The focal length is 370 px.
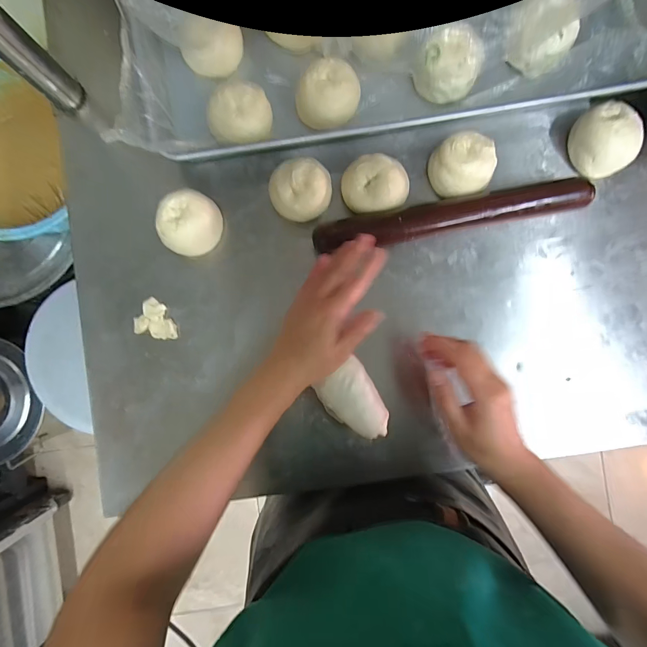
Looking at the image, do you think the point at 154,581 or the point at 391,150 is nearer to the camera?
the point at 154,581

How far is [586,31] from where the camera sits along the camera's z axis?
45.9 cm

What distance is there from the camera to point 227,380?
0.454 meters

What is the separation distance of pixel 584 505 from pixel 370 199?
0.359 meters

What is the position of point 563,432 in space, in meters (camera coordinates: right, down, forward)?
(0.289, 0.132, 0.451)

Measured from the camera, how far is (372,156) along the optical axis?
0.424 meters

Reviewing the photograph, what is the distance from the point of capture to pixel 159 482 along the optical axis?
0.299 meters

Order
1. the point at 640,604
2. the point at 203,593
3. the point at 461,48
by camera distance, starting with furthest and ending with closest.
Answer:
the point at 203,593 → the point at 461,48 → the point at 640,604

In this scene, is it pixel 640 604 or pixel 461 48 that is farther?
pixel 461 48

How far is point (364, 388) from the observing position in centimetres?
41.3

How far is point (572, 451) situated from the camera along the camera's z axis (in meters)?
0.455

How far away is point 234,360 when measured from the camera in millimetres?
456

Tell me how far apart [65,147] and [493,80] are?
0.546 metres

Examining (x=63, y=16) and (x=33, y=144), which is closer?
(x=63, y=16)

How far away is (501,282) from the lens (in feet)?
1.537

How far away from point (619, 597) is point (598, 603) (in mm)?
22

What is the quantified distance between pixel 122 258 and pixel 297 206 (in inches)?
8.89

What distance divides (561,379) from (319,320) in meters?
0.319

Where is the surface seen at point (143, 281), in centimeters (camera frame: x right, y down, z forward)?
(-22.0, -5.2, 45.7)

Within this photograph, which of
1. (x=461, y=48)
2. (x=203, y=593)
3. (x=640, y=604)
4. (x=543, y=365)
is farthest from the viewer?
(x=203, y=593)

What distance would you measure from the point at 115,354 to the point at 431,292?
1.296 feet

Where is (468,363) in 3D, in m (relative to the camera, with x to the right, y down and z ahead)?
(0.131, 0.036, 0.338)

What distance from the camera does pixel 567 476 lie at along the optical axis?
1232mm
